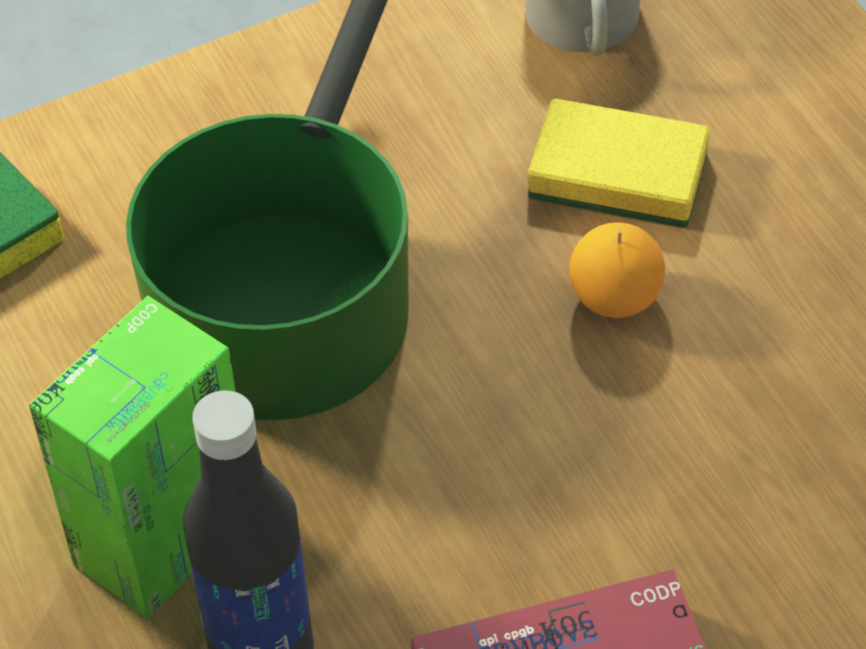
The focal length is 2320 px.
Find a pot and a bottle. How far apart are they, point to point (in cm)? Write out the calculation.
Pot: pixel (283, 243), depth ≈ 150.1 cm
Bottle: pixel (243, 537), depth ≈ 118.5 cm
Difference in the image plane ≈ 16.2 cm
Depth difference = 150.1 - 118.5 = 31.6 cm
Straight-line distance = √(difference in the image plane² + depth difference²) = √(16.2² + 31.6²) = 35.5 cm
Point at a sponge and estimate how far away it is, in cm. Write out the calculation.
Position in the image: (618, 162)
Edges: (536, 146), (700, 177)
Span in pixels = √((700 - 536)² + (177 - 146)²) = 167 px
True span ≈ 10.9 cm
Depth = focal length · true span / span in pixels = 2320 · 10.9 / 167 = 151.4 cm
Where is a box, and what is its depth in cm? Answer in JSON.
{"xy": [130, 450], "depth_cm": 122.0}
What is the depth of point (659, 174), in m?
1.499
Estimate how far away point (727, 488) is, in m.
1.382
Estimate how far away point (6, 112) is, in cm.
270.3
